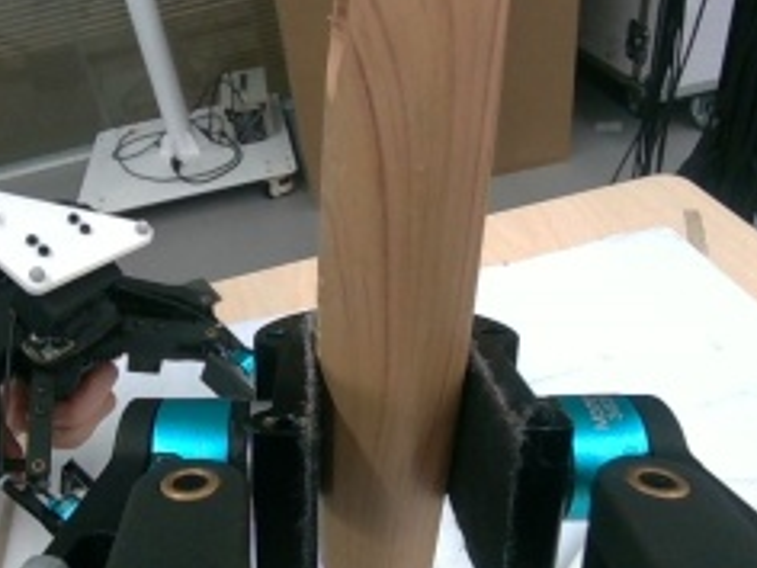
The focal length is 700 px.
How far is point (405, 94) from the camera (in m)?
0.07
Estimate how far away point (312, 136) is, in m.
1.87
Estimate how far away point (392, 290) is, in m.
0.08
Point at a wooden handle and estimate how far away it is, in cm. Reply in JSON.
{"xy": [418, 20], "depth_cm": 6.7}
